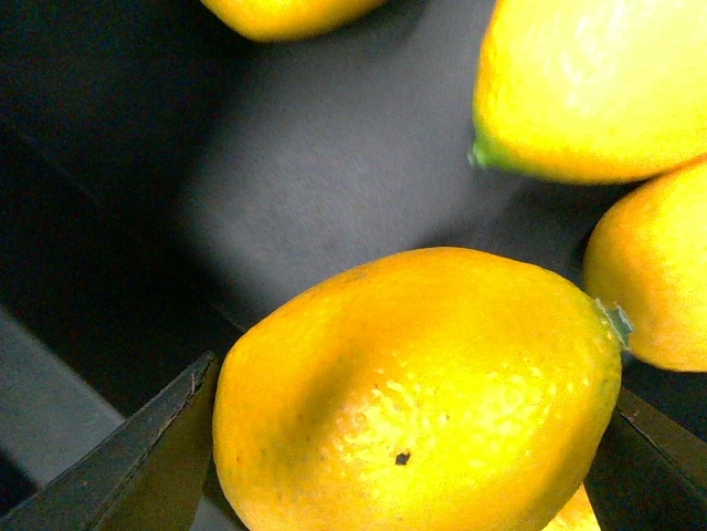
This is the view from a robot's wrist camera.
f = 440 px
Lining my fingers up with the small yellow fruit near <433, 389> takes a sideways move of 0.4 cm right.
